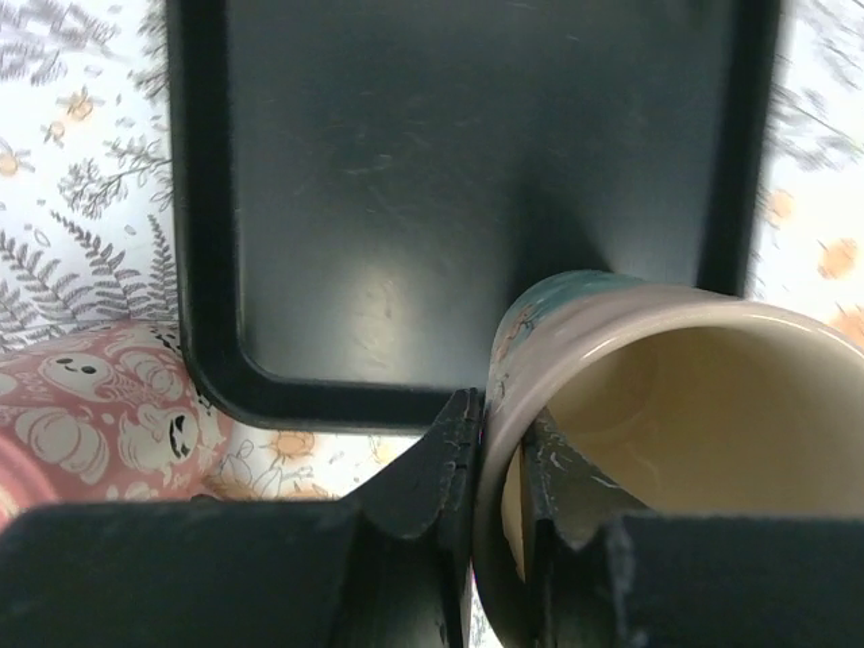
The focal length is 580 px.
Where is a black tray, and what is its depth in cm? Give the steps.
Position in the image: (443, 149)
Edge pixels: (177, 215), (752, 215)
Size in the image = 752 - 177 = 575 px
Physical size ≈ 24.0 cm
Distance from the camera = focal length * physical size / size in the image = 580 * 24.0 / 575 = 24.2 cm
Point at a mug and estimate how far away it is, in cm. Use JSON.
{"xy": [729, 408], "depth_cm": 16.6}
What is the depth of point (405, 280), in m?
0.27
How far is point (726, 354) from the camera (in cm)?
16.7
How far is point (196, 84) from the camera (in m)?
0.24
